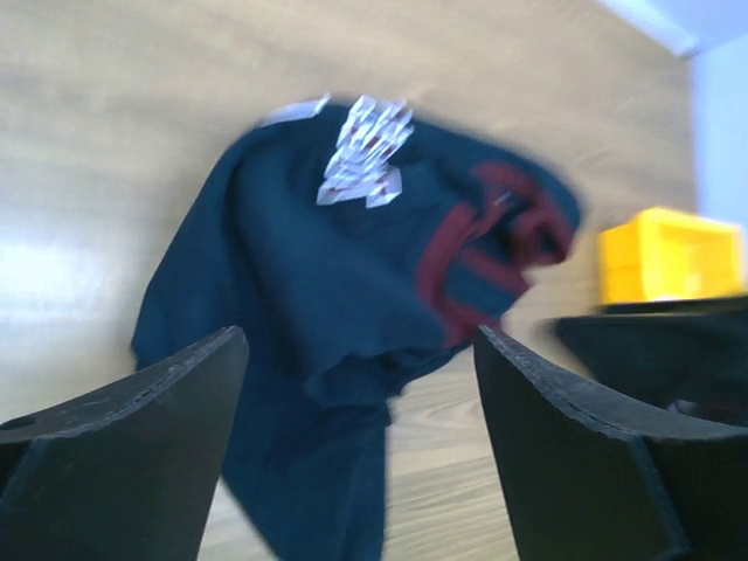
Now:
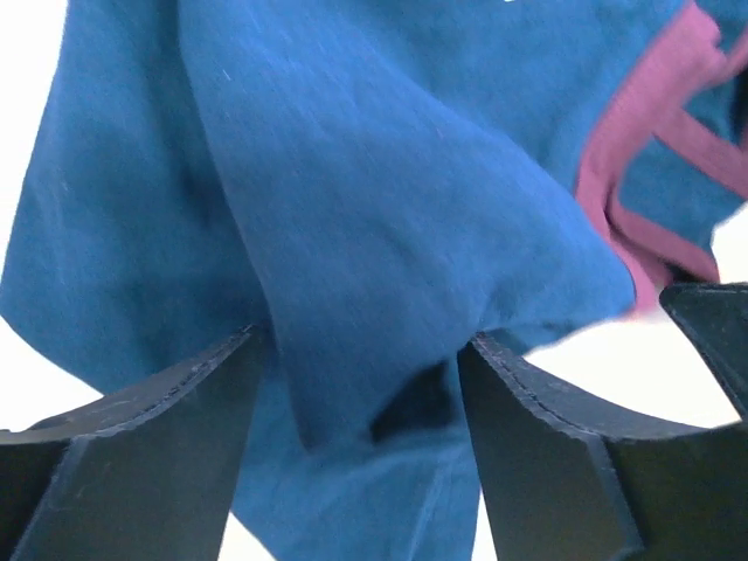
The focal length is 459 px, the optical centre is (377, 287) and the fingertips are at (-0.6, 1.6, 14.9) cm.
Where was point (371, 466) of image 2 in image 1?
[319, 452]
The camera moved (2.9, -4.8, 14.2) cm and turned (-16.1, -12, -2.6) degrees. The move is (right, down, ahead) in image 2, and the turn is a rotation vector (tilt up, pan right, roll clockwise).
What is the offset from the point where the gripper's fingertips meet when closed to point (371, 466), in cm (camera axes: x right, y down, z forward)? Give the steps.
In image 1: (319, 452)
Lens distortion: small
Corrected for the turn = (319, 452) rotated by (16.1, 12, 2.6) degrees = (413, 315)
Disparity in y = 315 − 466 = -151 px
Pixels from centre = 315 − 287 = 28 px
Depth = (focal length × move down − pixels from centre × move ahead) ÷ disparity = (459 × (-4.8) − 28 × 14.2) ÷ (-151) = (-2203.2 − 397.6) ÷ (-151) = -2600.8 ÷ (-151) = 17.2 cm
Right of the camera = (x − centre x) × depth ÷ focal length = (371 − 377) × 17.2 ÷ 459 = -0.2 cm
Down from the camera = (y − centre y) × depth ÷ focal length = (466 − 287) × 17.2 ÷ 459 = 6.7 cm
Offset = (right, down, depth) − fingertips = (-0.2, 6.7, 17.2) − (-0.6, 1.6, 14.9) = (0.4, 5.1, 2.3) cm
Would closing now pinch that exact spot? no
